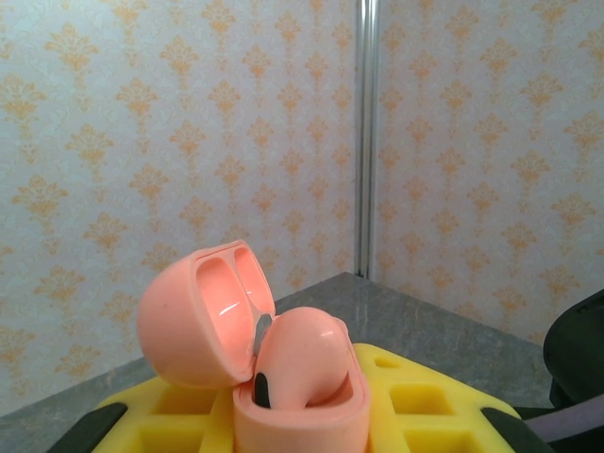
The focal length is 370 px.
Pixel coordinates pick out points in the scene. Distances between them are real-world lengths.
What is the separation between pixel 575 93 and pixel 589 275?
0.931 feet

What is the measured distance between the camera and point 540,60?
0.577m

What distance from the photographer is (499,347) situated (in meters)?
0.606

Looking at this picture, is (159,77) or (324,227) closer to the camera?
(159,77)

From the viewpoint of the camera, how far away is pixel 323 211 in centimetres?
83.1

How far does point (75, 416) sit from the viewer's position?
1.603 feet

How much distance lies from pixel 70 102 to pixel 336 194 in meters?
0.541

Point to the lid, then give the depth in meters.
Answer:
(203, 316), 0.055 meters

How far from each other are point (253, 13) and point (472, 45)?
38.6 cm

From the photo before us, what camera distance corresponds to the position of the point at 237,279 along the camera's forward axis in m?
0.081

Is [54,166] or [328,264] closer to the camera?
[54,166]

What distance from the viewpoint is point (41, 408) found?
506 mm

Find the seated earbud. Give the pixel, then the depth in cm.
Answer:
(304, 350), 5.9 cm

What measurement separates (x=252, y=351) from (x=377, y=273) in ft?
2.912

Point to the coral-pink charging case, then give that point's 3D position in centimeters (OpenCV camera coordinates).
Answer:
(302, 415), at (0.1, 2.7, 5.2)

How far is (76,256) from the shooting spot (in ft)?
1.708

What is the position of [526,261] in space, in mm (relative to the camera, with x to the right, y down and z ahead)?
(407, 61, 656)

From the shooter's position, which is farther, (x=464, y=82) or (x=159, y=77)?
(x=464, y=82)

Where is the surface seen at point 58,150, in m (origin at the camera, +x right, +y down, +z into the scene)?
(-0.314, -0.101, 0.482)

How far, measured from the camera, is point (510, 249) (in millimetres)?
673
